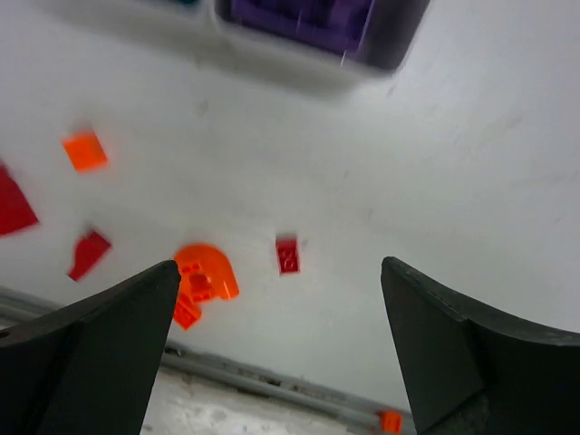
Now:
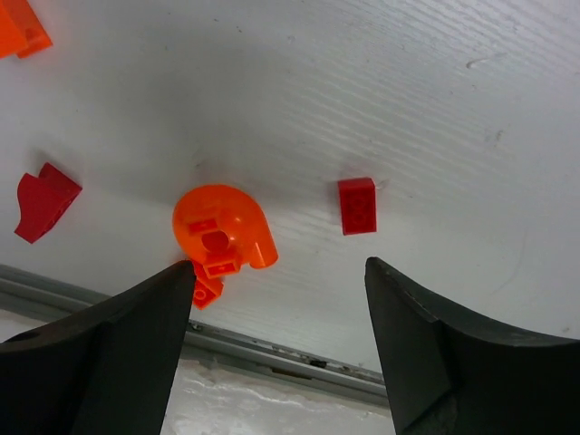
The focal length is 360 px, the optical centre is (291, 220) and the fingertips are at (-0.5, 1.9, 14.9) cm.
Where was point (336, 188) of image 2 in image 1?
[274, 243]
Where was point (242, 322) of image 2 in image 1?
[215, 345]
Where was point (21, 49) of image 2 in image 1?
[89, 165]
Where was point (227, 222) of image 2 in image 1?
[205, 267]
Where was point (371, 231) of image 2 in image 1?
[296, 272]
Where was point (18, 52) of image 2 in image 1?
[87, 167]
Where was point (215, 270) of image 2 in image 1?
[196, 298]
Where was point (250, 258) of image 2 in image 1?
[220, 292]
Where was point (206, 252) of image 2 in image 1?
[191, 287]
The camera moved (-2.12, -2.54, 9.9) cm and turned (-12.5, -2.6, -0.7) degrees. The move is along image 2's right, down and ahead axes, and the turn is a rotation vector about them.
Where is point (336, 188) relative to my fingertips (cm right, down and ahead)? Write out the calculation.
In image 1: (274, 243)
Lens distortion: small
Corrected for the turn = (274, 243) rotated by (12.5, 2.6, 0.7) degrees = (291, 164)
Disparity in x = 291 - 336 = -45 px
Pixels from centre = 291 - 291 = 0 px
Depth = (focal length × move right - pixels from centre × move ahead) / disparity = (360 × (-2.12) - 0 × 9.9) / (-45) = (-763.2 - 0) / (-45) = -763.2 / (-45) = 17.0 cm
Right of the camera = (x - centre x) × depth / focal length = (336 - 291) × 17.0 / 360 = 2.1 cm
Down from the camera = (y - centre y) × depth / focal length = (188 - 220) × 17.0 / 360 = -1.5 cm
Offset = (right, down, depth) - fingertips = (2.1, -1.5, 17.0) - (-0.5, 1.9, 14.9) = (2.6, -3.4, 2.1) cm
Between the fingers? no
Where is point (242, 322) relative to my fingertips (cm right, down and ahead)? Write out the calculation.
In image 1: (215, 345)
Lens distortion: small
Corrected for the turn = (215, 345) rotated by (12.5, 2.6, 0.7) degrees = (234, 261)
Disparity in y = 261 - 322 = -61 px
Pixels from centre = 261 - 220 = 41 px
Depth = (focal length × move down - pixels from centre × move ahead) / disparity = (360 × (-2.54) - 41 × 9.9) / (-61) = (-914.4 - 405.9) / (-61) = -1320.3 / (-61) = 21.6 cm
Right of the camera = (x - centre x) × depth / focal length = (242 - 291) × 21.6 / 360 = -2.9 cm
Down from the camera = (y - centre y) × depth / focal length = (322 - 220) × 21.6 / 360 = 6.1 cm
Offset = (right, down, depth) - fingertips = (-2.9, 6.1, 21.6) - (-0.5, 1.9, 14.9) = (-2.4, 4.2, 6.7) cm
Between the fingers? no
